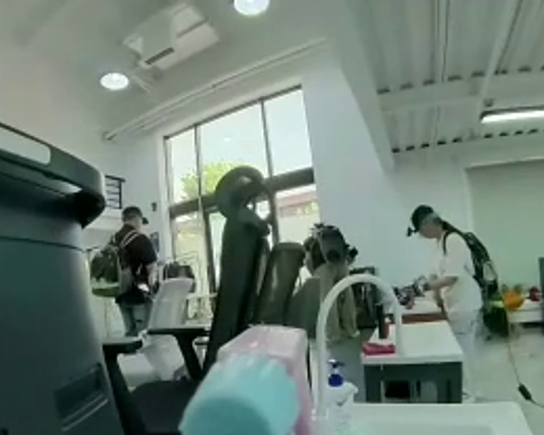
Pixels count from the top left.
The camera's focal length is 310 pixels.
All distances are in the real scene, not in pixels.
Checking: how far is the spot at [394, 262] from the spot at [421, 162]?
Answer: Around 1598 mm.
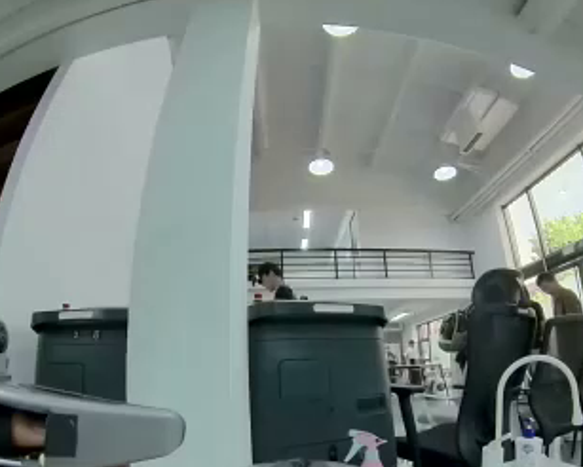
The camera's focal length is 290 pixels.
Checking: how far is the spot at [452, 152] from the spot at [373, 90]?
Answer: Around 2284 mm.
